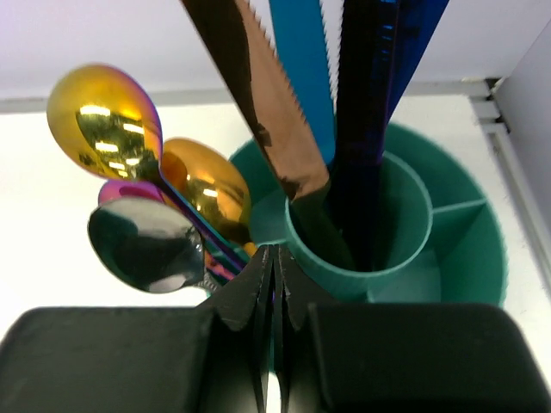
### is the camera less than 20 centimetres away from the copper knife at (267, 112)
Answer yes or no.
Yes.

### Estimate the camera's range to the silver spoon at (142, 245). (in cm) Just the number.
12.0

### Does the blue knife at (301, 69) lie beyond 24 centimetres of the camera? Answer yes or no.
No.

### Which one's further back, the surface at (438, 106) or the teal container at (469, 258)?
surface at (438, 106)

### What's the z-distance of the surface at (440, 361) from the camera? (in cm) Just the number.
3.0

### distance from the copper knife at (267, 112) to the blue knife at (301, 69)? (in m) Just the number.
0.019

